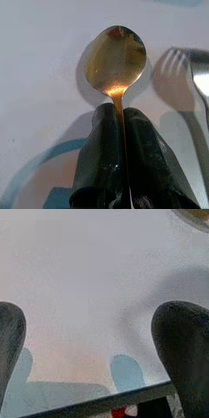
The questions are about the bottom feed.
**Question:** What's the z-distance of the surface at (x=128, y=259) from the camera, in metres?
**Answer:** 0.238 metres

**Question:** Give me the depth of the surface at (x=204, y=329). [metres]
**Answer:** 0.083 metres

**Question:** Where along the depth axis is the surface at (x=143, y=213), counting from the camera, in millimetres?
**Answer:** 300 millimetres

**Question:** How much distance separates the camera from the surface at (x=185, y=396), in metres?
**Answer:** 0.091 metres

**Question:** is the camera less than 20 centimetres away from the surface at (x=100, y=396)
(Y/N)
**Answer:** Y

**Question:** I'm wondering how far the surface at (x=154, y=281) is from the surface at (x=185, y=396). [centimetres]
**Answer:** 14.6 centimetres

